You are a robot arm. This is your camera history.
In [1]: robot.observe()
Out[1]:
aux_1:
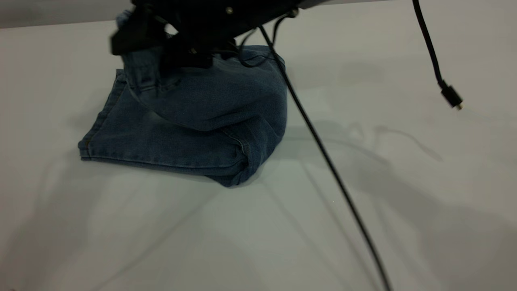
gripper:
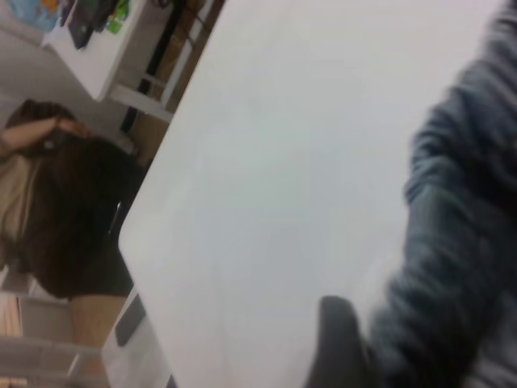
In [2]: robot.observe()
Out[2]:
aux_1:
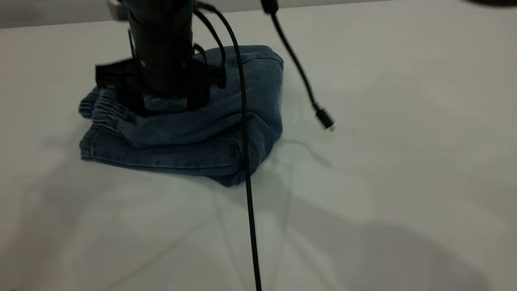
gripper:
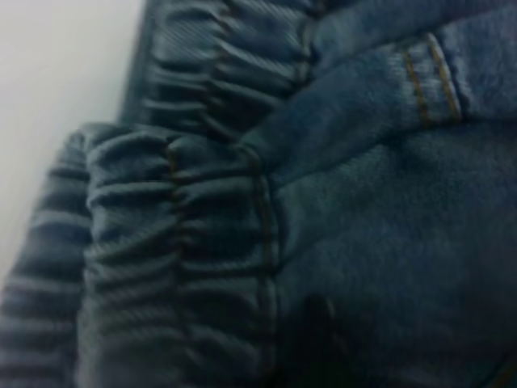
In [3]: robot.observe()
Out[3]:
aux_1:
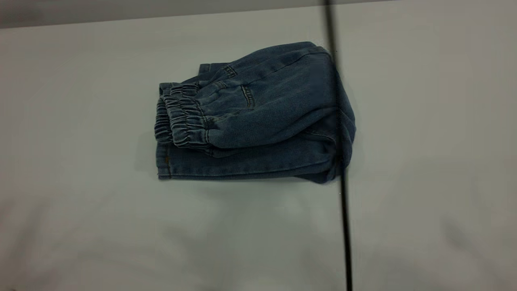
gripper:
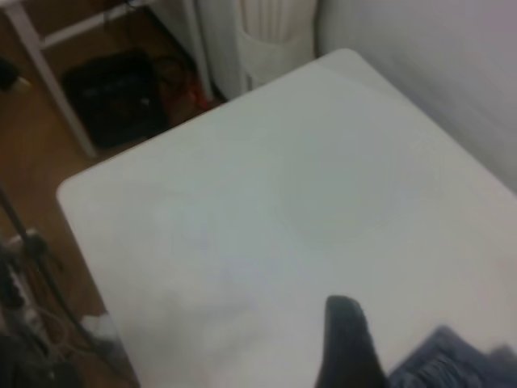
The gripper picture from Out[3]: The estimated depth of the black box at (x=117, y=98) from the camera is 69.7 inches.
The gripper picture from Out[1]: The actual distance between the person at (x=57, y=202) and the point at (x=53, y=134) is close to 20.2 inches.
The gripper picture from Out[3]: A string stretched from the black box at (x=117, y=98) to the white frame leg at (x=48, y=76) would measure 13.6 inches.
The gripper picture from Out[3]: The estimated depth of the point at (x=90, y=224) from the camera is 31.1 inches.
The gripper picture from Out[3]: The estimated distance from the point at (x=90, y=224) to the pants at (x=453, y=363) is 22.1 inches.
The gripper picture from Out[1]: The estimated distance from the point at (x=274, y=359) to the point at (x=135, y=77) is 103.0 inches.
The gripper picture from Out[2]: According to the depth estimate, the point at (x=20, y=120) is 7.1 inches from the camera.
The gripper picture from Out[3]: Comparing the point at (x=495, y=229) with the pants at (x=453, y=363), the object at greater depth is the point at (x=495, y=229).
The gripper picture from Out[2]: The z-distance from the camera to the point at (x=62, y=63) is 7.0 inches.
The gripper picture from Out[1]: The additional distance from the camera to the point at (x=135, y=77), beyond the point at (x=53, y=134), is 28.2 inches.
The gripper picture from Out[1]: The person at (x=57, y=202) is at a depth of 65.1 inches.
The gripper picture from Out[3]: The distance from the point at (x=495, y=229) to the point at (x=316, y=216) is 10.0 inches.
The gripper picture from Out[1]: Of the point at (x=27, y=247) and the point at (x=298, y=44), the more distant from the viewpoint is the point at (x=27, y=247).
